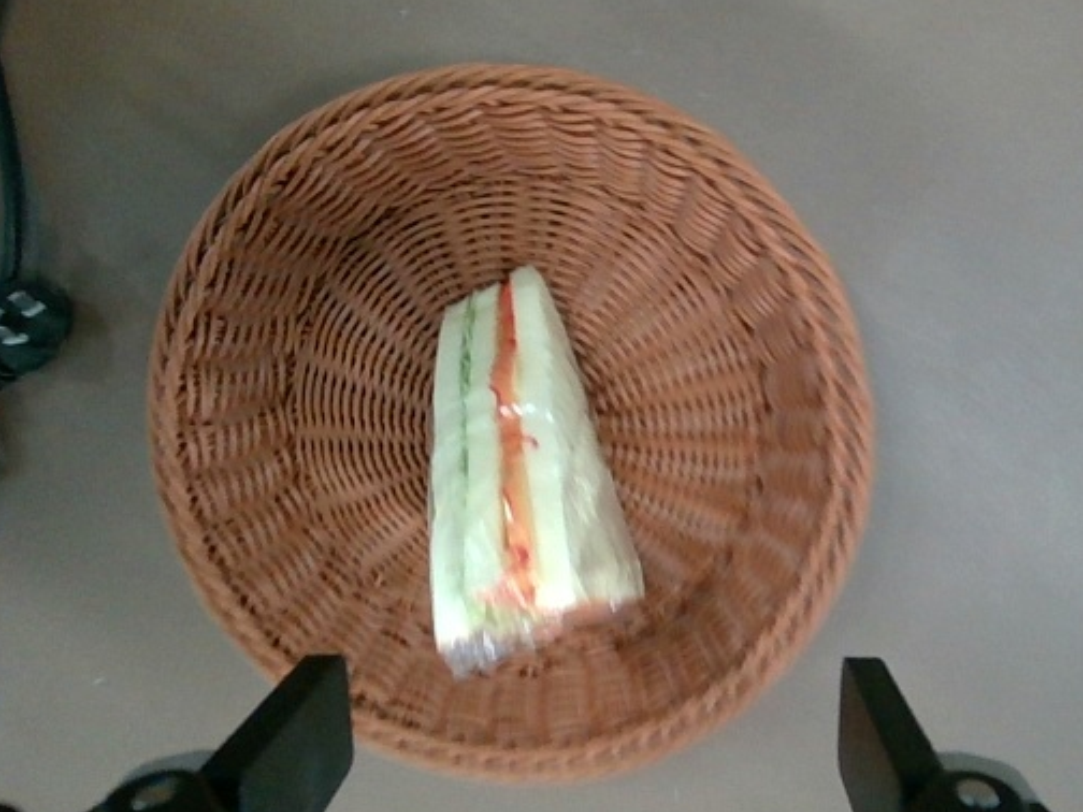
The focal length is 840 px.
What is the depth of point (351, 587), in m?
0.388
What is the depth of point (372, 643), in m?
0.377
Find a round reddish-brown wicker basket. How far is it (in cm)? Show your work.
Pixel: (422, 185)
Edges: (151, 422), (871, 422)
Span in the image = 871 − 151 = 720 px
Real span ≈ 29.0 cm
Distance from the camera = focal length × real span ÷ span in the image = 840 × 29.0 ÷ 720 = 33.8 cm
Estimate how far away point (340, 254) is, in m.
0.365
